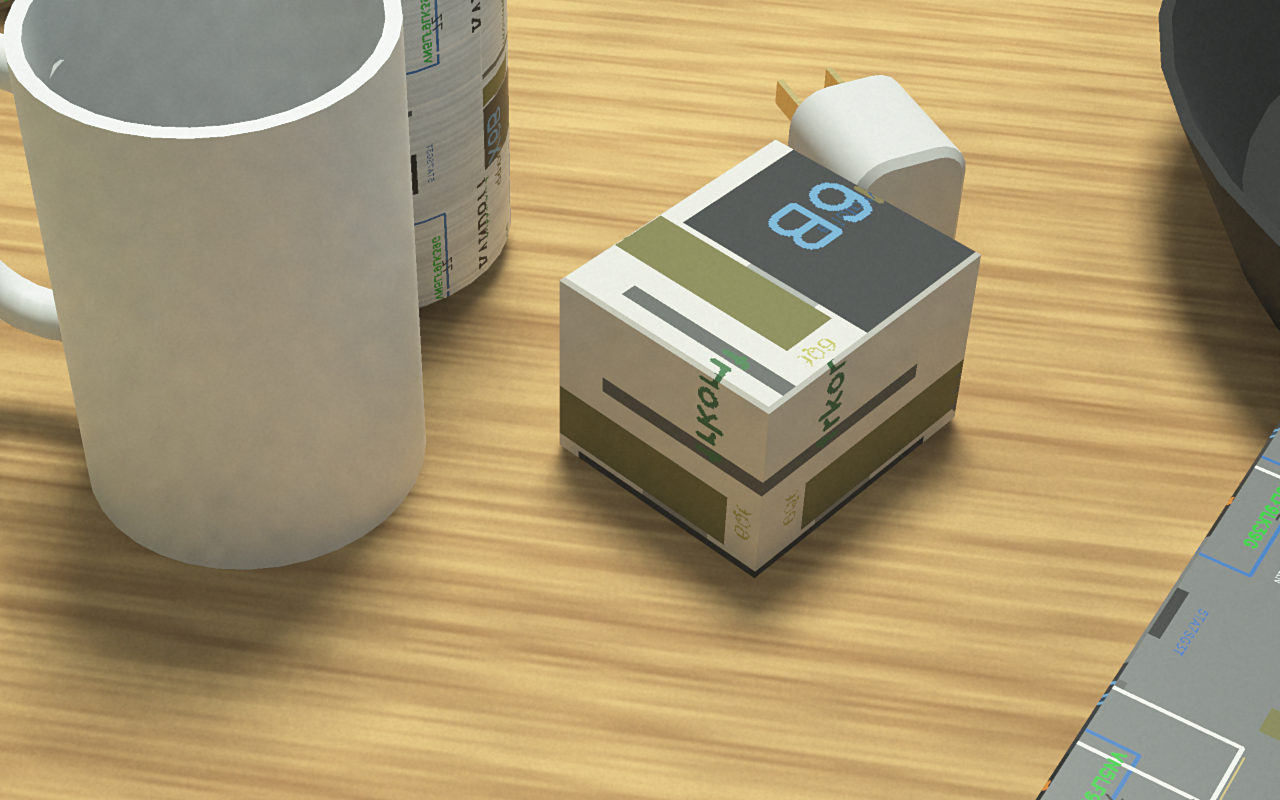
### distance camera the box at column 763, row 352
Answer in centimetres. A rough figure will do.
Around 43 cm

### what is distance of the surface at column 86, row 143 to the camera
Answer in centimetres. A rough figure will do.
Around 38 cm

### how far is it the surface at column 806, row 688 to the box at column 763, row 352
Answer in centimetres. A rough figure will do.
Around 6 cm

